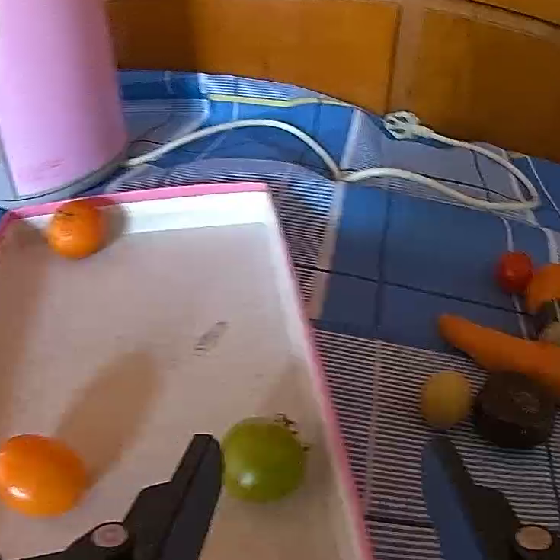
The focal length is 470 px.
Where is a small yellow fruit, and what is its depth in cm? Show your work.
Location: (446, 398)
Opposite edges: (419, 397), (472, 403)
Size in pixels = √((472 - 419)² + (403 - 397)²) = 53 px
True size ≈ 2.5 cm
Depth = focal length · true size / size in pixels = 470 · 2.5 / 53 = 22.2 cm
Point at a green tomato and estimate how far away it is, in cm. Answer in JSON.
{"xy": [264, 459], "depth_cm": 16.0}
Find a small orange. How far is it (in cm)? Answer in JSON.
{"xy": [77, 227], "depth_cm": 25.5}
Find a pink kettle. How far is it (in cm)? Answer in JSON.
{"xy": [35, 58], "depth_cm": 24.7}
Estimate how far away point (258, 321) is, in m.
0.25
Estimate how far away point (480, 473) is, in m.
0.20
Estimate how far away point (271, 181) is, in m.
0.33
